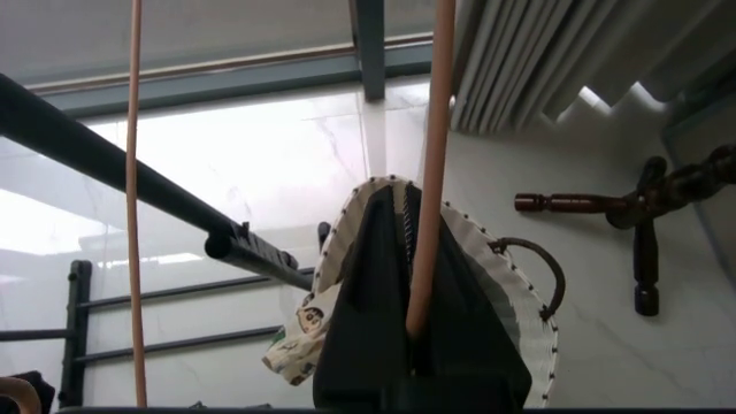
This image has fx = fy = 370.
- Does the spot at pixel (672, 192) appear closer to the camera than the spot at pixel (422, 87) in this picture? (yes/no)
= Yes
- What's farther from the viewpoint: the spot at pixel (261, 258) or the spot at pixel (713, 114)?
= spot at pixel (713, 114)
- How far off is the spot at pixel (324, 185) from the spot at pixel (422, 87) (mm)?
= 464
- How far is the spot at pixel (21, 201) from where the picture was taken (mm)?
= 1166
